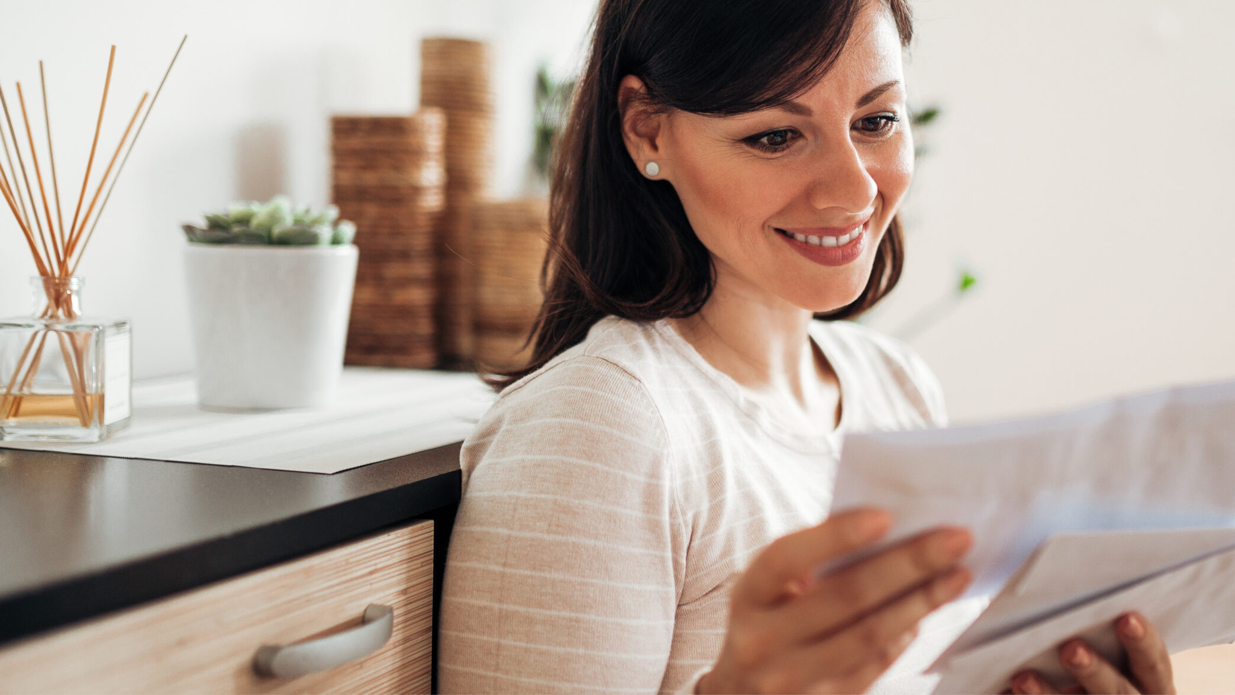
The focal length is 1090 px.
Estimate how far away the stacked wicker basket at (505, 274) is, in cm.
161.8
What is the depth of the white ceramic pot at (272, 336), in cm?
110.6
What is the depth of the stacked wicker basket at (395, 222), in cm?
149.3
